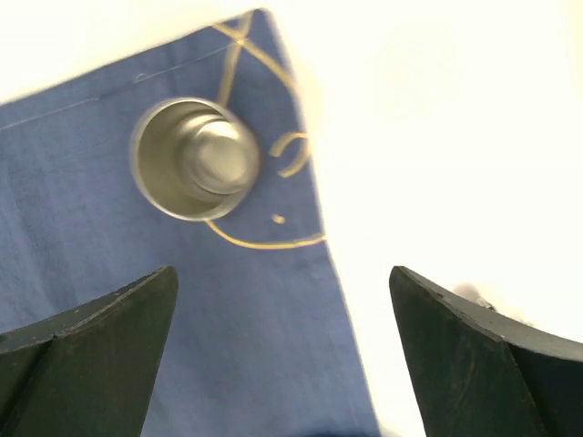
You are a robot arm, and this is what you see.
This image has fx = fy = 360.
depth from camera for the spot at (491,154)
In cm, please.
29.1 cm
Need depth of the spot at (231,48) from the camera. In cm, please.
28.3 cm
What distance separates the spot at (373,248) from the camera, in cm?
31.4 cm
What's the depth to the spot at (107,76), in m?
0.293 m
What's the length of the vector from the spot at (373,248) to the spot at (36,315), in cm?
32.6 cm
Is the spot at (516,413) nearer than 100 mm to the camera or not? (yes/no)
yes
